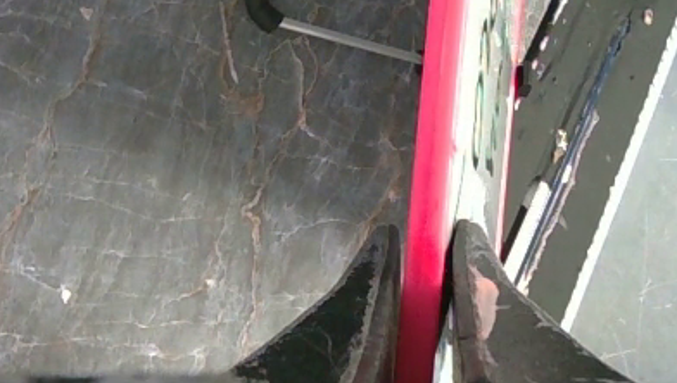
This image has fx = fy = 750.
Find the depth of the spot at pixel [591, 273].
About 489 mm.
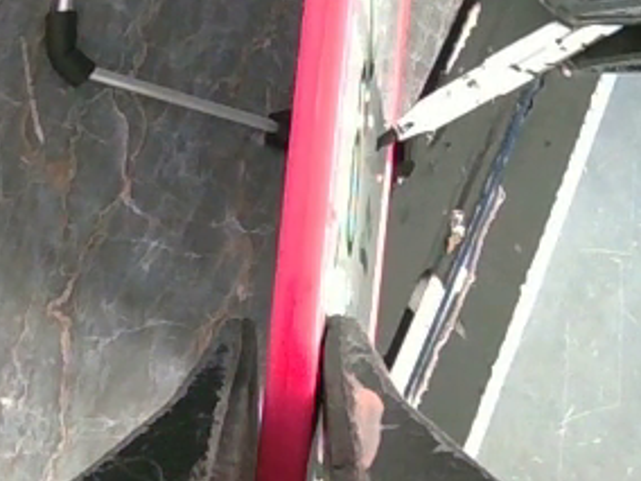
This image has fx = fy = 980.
Find the depth of the spot at pixel [590, 235].
About 576 mm.
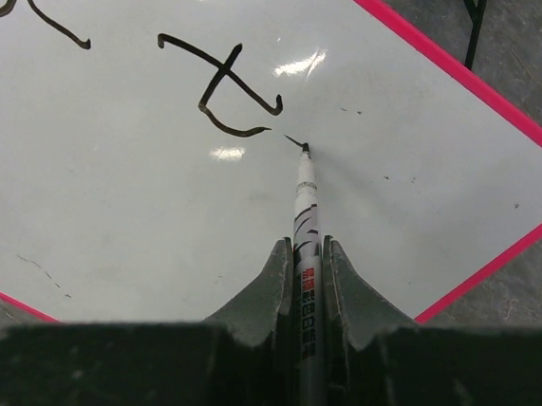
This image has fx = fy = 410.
Find the depth of the spot at pixel [400, 149].
About 176 mm.
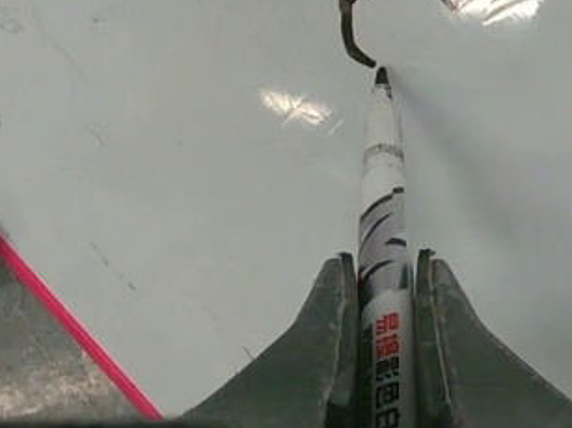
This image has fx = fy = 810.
Find the depth of the spot at pixel [522, 341].
About 204 mm.
